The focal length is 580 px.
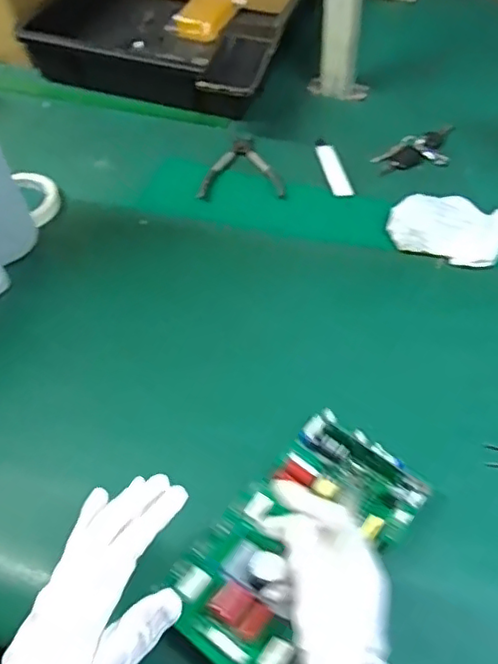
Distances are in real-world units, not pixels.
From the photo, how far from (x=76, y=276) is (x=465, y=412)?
0.441 m

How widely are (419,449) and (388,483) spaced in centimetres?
9.3

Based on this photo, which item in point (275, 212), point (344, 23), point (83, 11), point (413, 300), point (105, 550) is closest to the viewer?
point (105, 550)

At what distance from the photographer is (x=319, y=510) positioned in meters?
0.403

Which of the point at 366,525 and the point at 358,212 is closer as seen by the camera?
the point at 366,525

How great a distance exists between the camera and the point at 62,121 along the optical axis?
894mm

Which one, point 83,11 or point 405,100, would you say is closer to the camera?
point 405,100

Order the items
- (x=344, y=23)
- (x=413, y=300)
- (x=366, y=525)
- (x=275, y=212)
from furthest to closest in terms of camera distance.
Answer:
(x=344, y=23) → (x=275, y=212) → (x=413, y=300) → (x=366, y=525)

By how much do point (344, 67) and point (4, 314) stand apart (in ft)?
1.904

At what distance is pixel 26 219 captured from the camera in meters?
0.690

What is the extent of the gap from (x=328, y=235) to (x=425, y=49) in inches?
18.36

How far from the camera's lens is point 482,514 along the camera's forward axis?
1.686 feet

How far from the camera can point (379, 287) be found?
26.03 inches

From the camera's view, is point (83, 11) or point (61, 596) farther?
point (83, 11)

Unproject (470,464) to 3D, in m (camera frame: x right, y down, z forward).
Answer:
(0.213, 0.127, 0.538)

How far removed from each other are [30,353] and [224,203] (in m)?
0.298

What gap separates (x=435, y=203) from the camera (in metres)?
0.705

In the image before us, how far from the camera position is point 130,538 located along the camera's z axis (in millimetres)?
386

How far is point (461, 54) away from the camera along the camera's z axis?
0.958 meters

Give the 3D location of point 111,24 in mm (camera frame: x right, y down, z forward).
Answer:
(-234, -527, 1074)

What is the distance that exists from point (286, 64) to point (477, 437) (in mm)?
694

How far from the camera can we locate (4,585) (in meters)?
0.478

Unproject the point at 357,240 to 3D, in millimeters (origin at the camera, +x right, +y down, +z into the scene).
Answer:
(132, -108, 707)
